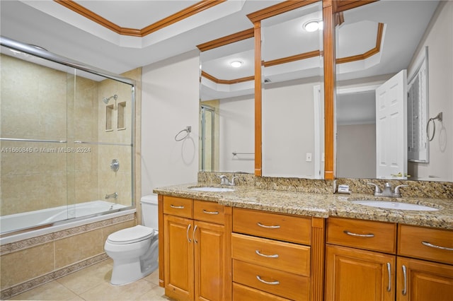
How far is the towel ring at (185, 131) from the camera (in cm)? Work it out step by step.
Endpoints: (174, 139), (191, 127)
Real span ≈ 23.6 cm
Apparent span = √((191 − 174)² + (139 − 127)²) = 21 px
Focal length ≈ 220 px
Distance = focal length × real span / apparent span = 220 × 23.6 / 21 = 247.2 cm
